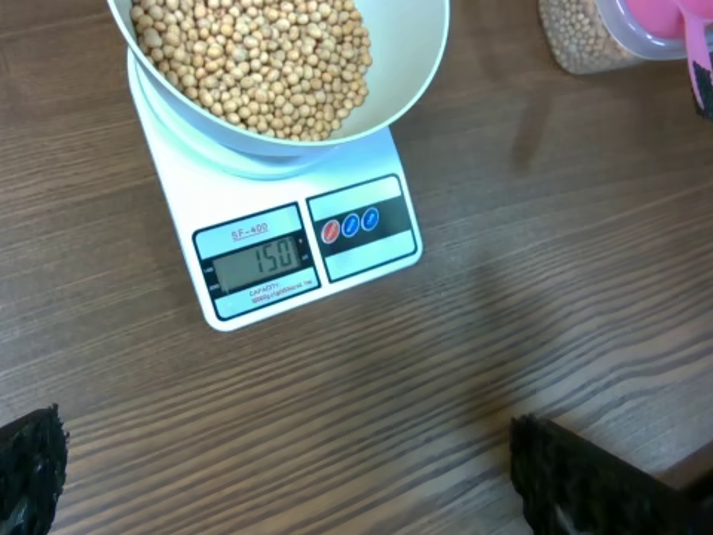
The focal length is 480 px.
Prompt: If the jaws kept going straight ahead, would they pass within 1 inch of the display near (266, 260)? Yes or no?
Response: No.

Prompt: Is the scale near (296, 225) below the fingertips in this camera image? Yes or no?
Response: No.

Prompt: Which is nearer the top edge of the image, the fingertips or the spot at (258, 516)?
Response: The fingertips.

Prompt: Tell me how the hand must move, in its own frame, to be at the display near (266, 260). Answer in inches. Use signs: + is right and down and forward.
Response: [-0.8, +2.0, +7.6]

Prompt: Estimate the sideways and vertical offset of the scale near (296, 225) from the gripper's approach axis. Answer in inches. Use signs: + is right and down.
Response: [-0.1, +1.4]

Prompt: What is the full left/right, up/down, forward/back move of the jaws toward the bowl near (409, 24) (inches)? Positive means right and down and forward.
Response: [+2.4, -3.0, +9.0]

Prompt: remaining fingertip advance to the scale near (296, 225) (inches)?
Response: 8.2

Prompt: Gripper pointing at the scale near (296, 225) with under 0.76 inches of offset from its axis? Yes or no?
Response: No.

